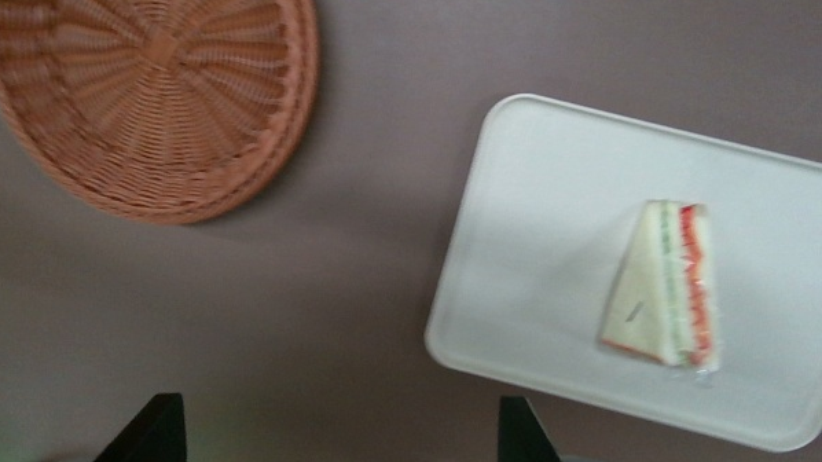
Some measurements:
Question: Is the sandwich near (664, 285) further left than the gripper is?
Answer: No

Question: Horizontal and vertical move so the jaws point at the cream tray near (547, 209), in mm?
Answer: 159 millimetres to the right; 18 millimetres up

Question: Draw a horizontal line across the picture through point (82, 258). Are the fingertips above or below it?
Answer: Below

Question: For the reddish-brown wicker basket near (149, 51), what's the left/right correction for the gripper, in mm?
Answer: 196 millimetres to the left

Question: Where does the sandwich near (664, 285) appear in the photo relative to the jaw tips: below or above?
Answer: Above

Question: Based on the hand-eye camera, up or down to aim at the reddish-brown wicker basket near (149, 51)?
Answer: Up

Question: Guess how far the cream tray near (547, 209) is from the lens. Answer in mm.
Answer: 477 millimetres

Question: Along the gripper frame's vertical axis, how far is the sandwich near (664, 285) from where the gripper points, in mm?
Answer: 34 millimetres down

